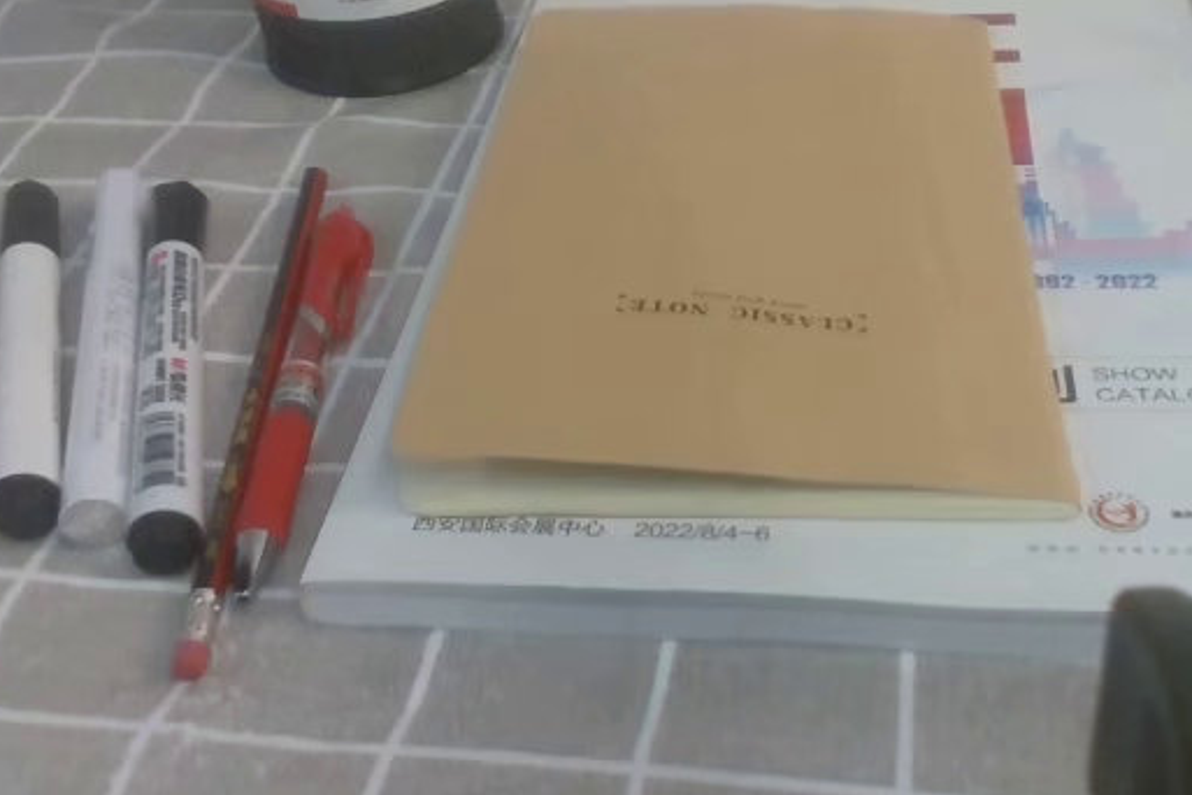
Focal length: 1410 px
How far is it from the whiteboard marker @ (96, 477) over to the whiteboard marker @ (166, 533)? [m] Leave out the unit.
0.026

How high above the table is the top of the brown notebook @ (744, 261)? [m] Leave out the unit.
0.027

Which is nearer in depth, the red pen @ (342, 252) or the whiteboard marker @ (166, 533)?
whiteboard marker

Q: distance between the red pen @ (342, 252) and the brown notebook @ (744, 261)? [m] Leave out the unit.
0.114

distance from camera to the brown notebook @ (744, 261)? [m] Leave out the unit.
0.331

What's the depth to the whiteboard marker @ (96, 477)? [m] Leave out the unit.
0.316

